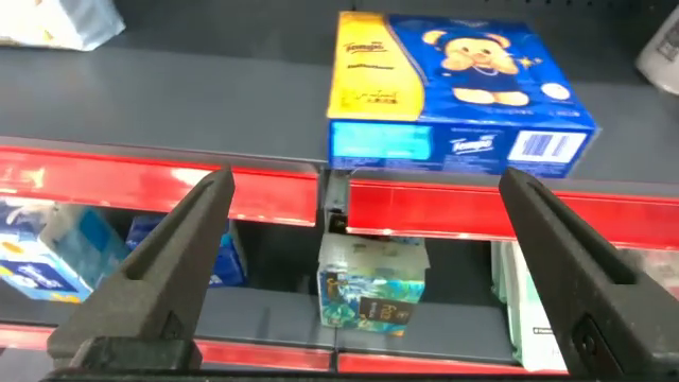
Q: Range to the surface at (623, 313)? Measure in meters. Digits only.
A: 0.069
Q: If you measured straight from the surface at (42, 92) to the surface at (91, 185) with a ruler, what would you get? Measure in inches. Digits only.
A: 4.0
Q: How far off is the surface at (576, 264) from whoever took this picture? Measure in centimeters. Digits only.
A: 8.2
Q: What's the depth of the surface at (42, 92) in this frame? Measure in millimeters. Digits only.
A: 277
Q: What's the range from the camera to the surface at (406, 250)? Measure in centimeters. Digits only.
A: 43.0
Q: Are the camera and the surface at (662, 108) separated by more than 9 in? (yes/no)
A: Yes
